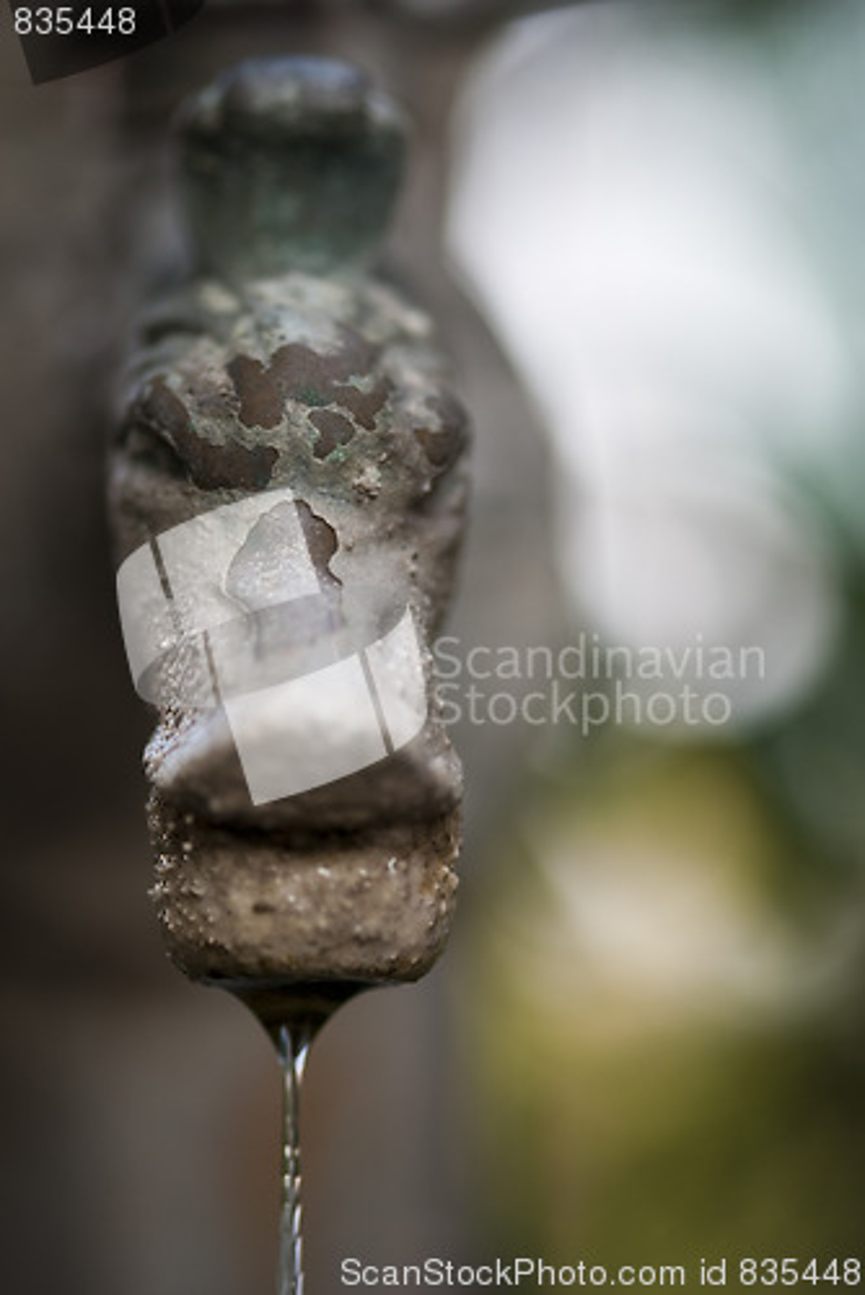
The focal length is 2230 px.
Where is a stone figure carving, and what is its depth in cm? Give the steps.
Position in the image: (291, 550)
Opposite edges: (283, 60), (299, 977)
Apparent size = √((299 − 283)² + (977 − 60)²) = 917 px
Real size ≈ 9.0 cm
Distance from the camera = focal length × real size ÷ apparent size = 2230 × 9.0 ÷ 917 = 21.9 cm
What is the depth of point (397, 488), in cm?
22.5
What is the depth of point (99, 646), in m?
0.310
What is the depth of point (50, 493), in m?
0.304
